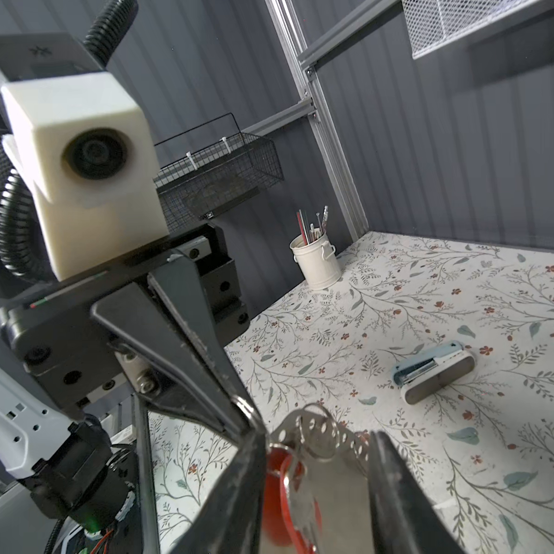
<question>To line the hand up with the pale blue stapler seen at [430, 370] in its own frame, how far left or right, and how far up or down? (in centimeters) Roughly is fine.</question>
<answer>Right: 15 centimeters / down: 20 centimeters</answer>
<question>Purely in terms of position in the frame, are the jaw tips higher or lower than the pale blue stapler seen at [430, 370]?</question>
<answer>Lower</answer>
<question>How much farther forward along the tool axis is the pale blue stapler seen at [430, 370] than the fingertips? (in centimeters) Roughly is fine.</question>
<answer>24 centimeters</answer>
